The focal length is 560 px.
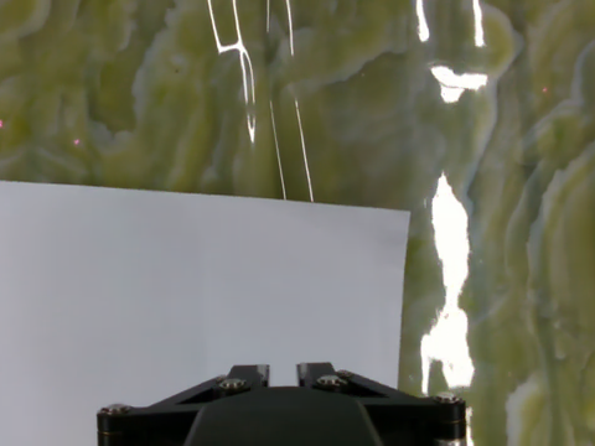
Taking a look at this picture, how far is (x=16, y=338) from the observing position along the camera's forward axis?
0.35m

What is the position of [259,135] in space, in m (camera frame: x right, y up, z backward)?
(-0.024, 0.056, -0.356)

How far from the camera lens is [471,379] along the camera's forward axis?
0.35 meters

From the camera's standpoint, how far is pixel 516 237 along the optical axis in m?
0.36

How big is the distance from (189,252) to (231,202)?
41mm

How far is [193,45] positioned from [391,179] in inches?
5.98

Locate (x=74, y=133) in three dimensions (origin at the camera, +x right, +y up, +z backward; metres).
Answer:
(-0.143, 0.058, -0.358)

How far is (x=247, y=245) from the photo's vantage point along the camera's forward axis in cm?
35.1

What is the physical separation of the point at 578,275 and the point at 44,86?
361 mm

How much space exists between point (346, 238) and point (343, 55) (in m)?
0.12

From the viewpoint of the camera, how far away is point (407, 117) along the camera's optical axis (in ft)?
1.17

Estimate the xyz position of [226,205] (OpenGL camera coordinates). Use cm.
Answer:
(-4.5, 1.1, -35.2)

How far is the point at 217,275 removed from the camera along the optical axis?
0.35 m

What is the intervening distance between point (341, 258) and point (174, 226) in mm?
108

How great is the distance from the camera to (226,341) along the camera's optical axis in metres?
0.35

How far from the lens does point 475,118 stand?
36.1 centimetres

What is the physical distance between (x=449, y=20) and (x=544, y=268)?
16.9 centimetres

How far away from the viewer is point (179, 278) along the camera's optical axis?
1.151 ft
